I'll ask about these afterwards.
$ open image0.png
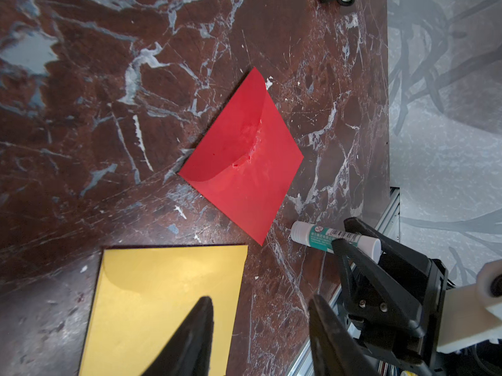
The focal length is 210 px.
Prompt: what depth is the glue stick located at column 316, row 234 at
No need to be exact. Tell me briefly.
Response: Maybe 22 cm.

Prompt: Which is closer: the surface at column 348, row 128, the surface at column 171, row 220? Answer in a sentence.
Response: That would be the surface at column 171, row 220.

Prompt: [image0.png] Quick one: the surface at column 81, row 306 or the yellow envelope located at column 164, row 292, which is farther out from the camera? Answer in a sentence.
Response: The yellow envelope located at column 164, row 292 lies farther out.

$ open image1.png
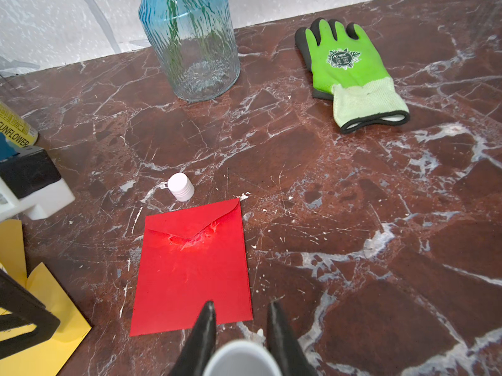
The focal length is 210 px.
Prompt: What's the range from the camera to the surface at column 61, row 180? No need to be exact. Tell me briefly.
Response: About 16 cm.

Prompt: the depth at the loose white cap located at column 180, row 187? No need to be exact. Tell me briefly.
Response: Somewhere near 23 cm.

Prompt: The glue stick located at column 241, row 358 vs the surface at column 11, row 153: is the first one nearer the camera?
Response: yes

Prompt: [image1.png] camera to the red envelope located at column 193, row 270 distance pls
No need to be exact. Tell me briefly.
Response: Estimated at 20 cm.

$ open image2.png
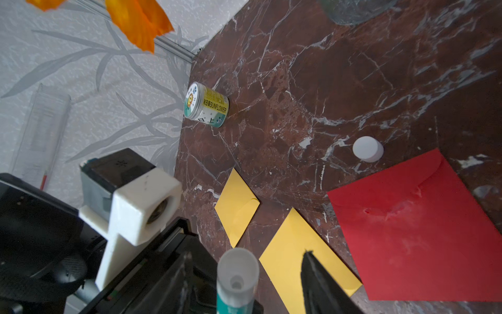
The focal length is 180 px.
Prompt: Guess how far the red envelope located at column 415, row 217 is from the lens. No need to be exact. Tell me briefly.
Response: About 16 cm.

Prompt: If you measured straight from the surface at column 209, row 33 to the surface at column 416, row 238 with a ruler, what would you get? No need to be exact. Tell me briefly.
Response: Approximately 73 cm.

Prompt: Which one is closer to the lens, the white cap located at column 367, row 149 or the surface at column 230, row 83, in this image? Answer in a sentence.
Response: Pretty sure it's the white cap located at column 367, row 149.

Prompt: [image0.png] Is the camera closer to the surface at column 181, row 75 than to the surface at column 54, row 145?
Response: no

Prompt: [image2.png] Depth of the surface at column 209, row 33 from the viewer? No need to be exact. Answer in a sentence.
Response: The camera is 63 cm from the surface at column 209, row 33.

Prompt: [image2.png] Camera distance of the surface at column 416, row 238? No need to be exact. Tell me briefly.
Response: 16 cm from the camera.

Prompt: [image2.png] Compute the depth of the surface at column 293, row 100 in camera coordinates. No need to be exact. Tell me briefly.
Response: Approximately 30 cm.

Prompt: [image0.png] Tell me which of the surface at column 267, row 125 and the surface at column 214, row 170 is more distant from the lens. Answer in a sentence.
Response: The surface at column 267, row 125 is further.

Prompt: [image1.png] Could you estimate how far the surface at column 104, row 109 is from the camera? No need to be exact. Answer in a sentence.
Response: The camera is 38 cm from the surface at column 104, row 109.

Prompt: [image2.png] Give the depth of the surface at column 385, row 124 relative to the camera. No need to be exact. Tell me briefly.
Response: 20 cm.

